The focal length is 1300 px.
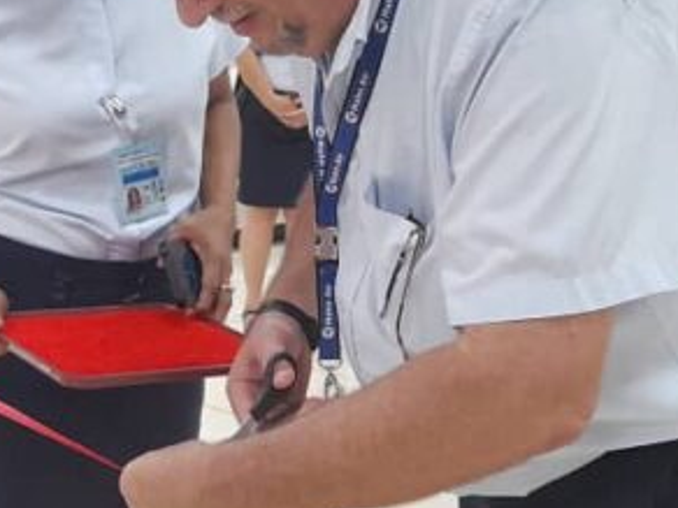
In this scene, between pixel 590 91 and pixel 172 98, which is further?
pixel 172 98

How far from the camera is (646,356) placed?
39.7 inches

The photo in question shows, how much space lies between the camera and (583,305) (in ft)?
2.70

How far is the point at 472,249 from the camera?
0.84 metres

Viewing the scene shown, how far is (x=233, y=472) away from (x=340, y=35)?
33cm

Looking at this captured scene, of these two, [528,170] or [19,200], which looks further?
[19,200]

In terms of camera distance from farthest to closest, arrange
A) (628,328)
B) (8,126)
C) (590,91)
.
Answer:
(8,126), (628,328), (590,91)

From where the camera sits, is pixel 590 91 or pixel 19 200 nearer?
pixel 590 91

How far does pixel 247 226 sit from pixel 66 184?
332 centimetres

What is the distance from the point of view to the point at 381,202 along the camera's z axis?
101 cm

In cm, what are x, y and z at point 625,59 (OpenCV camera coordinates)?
(18, -12, 82)

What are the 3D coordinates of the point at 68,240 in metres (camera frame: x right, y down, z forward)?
(-0.33, -0.02, 1.58)

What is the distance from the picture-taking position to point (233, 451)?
3.03 ft

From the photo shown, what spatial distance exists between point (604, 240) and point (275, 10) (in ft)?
0.97

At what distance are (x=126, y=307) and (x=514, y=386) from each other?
843mm

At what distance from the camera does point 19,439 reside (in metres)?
1.58

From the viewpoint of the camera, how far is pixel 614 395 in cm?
101

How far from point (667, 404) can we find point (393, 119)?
301 millimetres

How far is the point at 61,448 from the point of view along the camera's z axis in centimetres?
159

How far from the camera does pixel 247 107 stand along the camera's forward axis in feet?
14.9

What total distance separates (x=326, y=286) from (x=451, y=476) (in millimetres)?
303

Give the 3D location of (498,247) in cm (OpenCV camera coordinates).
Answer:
(10, 0, 83)

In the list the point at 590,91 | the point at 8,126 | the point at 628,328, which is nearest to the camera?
the point at 590,91
